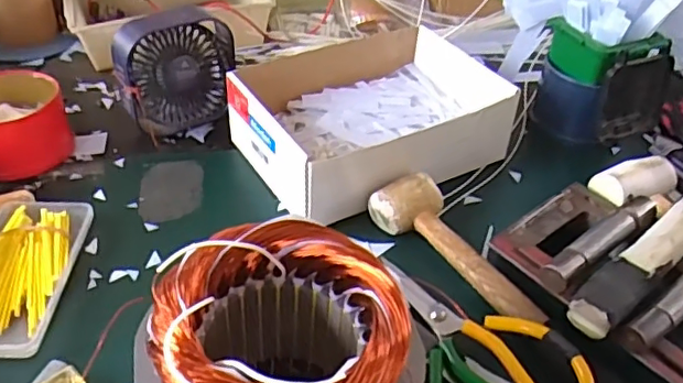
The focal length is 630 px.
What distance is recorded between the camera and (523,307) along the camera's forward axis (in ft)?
1.570

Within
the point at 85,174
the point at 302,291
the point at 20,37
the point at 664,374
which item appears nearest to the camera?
the point at 302,291

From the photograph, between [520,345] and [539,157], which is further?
[539,157]

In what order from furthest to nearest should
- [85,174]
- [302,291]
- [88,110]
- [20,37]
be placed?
[20,37]
[88,110]
[85,174]
[302,291]

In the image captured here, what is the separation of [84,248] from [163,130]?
181 millimetres

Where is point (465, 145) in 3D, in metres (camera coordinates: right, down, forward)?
(0.121, -0.045, 0.613)

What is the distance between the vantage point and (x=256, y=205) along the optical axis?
592 mm

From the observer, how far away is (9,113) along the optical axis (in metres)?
0.643

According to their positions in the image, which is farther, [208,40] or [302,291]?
[208,40]

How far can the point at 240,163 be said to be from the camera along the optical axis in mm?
638

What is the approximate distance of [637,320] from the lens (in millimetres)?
442

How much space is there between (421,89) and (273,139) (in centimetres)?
21.1

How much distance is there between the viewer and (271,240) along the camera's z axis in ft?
1.143

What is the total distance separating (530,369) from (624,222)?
0.157 metres

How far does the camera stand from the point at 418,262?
0.545 m

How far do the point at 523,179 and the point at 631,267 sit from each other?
19.0 cm

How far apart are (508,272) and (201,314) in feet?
0.909

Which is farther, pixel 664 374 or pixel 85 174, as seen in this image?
pixel 85 174

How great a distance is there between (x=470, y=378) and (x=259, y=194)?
26.7cm

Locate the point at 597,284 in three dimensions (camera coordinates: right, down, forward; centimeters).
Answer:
(18.0, 6.5, 44.1)

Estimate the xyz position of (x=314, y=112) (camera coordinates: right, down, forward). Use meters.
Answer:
(-0.028, -0.082, 0.658)

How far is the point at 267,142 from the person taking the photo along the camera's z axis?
1.884 ft

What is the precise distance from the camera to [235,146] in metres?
0.658
